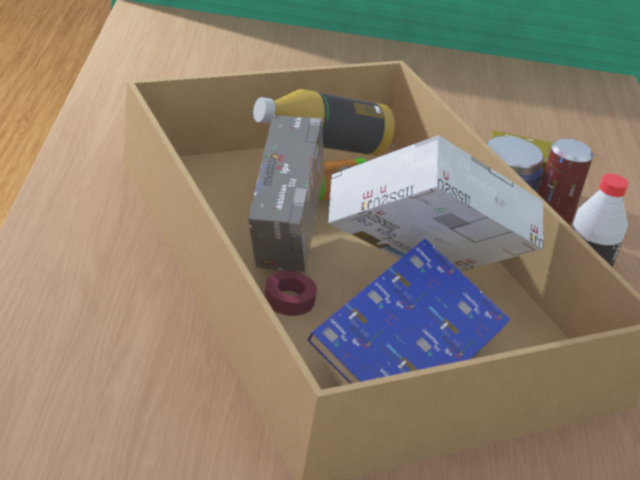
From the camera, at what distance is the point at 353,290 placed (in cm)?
130.9

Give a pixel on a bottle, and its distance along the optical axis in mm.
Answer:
(337,119), 1375 mm

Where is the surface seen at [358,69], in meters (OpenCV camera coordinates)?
(0.053, -0.237, 1.540)

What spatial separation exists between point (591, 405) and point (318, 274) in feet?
1.16

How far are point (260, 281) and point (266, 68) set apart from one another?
563 millimetres

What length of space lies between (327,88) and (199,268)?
0.41m

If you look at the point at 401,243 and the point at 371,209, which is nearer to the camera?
the point at 371,209

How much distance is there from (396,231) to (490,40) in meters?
0.78

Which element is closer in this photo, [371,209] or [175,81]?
[371,209]

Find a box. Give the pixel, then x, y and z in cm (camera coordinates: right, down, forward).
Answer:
(437, 205), at (12.4, -3.6, 116.9)

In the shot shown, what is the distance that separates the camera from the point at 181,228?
1279 mm

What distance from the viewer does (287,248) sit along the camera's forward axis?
1.28 meters

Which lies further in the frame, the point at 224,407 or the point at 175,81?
the point at 175,81

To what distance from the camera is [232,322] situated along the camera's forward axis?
1159 mm

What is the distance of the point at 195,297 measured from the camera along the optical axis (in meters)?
1.26

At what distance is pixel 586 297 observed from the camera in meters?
1.25

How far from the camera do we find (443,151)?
1.15 m

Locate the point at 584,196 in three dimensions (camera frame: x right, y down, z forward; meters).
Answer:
(0.374, -0.062, 1.570)

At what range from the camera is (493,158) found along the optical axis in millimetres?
1382
